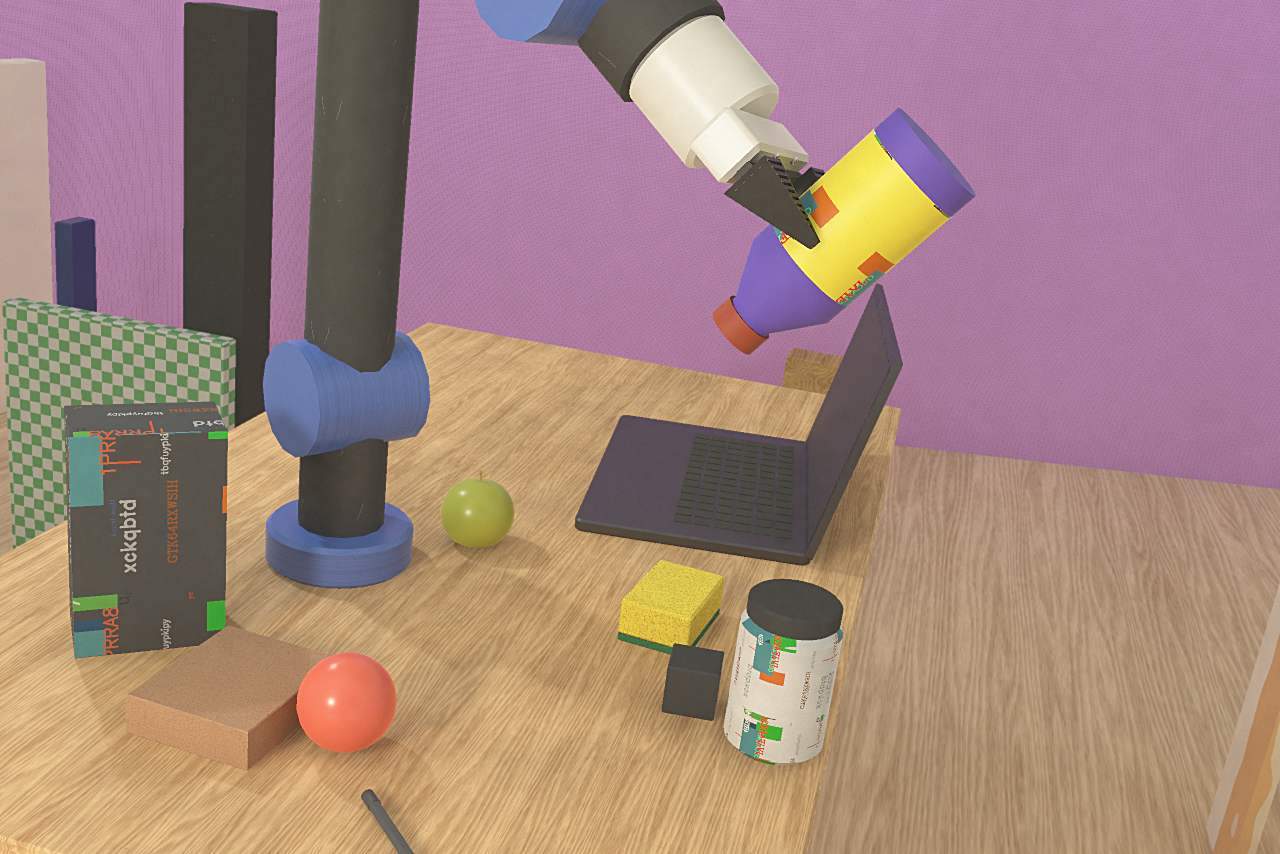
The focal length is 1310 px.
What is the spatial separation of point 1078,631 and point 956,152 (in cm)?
157.7

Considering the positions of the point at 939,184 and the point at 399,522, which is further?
the point at 399,522

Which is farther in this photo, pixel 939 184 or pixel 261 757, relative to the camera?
pixel 261 757

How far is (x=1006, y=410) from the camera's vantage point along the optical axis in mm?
4243

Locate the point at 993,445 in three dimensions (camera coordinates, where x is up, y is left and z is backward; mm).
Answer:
(-60, -1155, -4282)

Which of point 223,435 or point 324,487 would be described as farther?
point 324,487

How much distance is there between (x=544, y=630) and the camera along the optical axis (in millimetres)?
1025

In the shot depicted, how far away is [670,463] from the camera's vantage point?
1.377 m

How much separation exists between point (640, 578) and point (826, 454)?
0.269 m

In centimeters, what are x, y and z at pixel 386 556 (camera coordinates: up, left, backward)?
(-10.5, 20.5, -106.0)

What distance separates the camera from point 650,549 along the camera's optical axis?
3.917ft

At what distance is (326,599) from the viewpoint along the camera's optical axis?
103.2cm

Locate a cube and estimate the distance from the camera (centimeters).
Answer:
(692,682), 91.9 centimeters

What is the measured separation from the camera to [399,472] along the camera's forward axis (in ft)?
4.261

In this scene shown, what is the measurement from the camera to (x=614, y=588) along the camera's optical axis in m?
1.110

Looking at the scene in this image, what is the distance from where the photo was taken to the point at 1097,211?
4031mm

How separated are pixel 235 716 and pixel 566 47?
3.346 m

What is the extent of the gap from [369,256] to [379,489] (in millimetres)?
197
